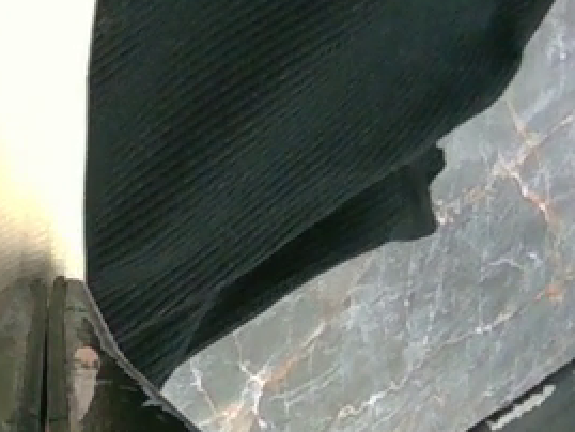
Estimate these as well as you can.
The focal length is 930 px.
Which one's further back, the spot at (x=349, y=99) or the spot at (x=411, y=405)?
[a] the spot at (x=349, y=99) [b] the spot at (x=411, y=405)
b
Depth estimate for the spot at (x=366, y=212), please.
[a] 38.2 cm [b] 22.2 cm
b
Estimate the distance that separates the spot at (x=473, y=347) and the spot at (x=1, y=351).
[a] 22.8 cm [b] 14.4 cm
a
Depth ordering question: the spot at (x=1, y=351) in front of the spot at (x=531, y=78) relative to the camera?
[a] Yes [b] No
a
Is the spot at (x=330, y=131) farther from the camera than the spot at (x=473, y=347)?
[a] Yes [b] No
b
